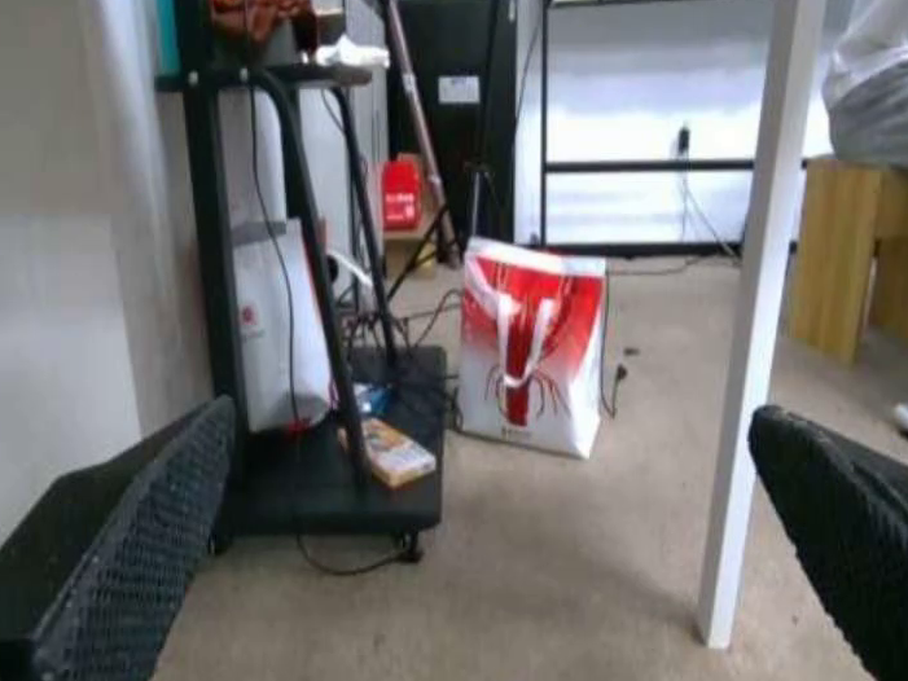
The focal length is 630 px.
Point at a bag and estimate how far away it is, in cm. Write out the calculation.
Pixel: (531, 326)
Opposite edges: (462, 345), (601, 352)
Apparent span = √((601 - 462)² + (352 - 345)²) = 139 px
True span ≈ 28.1 cm
Distance = focal length · true span / apparent span = 630 · 28.1 / 139 = 127.4 cm
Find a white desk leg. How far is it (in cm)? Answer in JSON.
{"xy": [764, 297], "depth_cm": 68.7}
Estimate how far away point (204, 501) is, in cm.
9.7
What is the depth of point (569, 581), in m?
0.95
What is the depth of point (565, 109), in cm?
268.3
